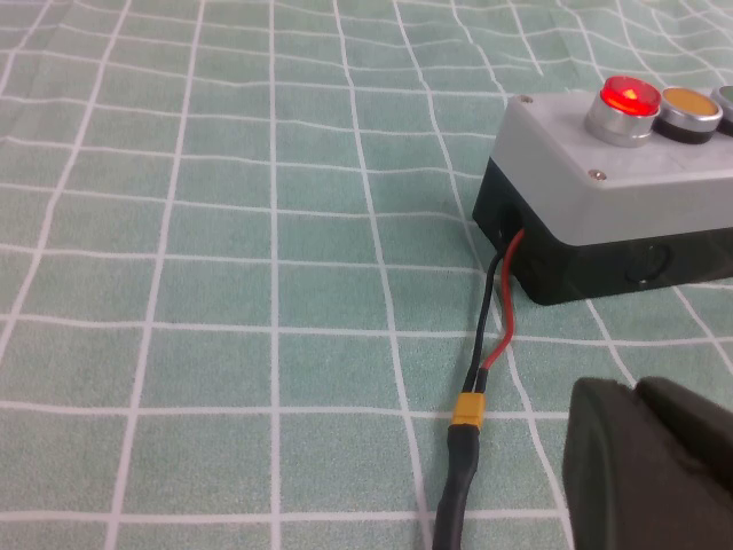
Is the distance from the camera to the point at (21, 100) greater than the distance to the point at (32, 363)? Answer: yep
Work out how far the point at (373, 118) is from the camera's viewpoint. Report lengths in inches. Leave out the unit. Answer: 17.3
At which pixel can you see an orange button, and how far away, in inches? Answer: (688, 104), 12.2 inches
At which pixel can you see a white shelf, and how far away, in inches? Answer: not found
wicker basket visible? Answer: nope
